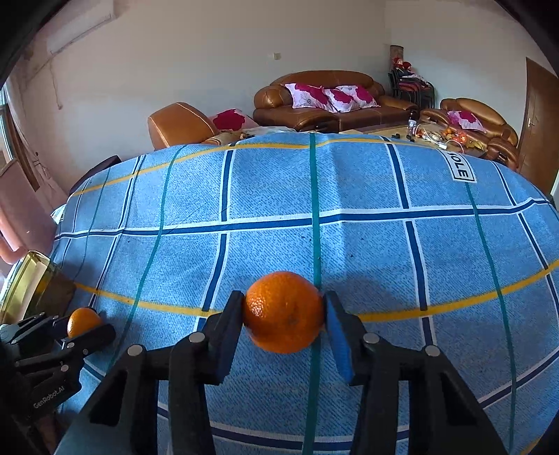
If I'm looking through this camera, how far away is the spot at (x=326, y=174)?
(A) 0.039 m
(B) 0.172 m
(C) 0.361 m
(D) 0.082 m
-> B
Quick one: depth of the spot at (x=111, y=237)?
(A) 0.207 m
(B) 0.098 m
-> A
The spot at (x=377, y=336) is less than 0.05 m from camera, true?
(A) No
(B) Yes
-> A
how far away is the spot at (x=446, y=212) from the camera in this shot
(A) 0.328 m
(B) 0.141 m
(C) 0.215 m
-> B
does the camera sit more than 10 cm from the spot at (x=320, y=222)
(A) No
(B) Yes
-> B
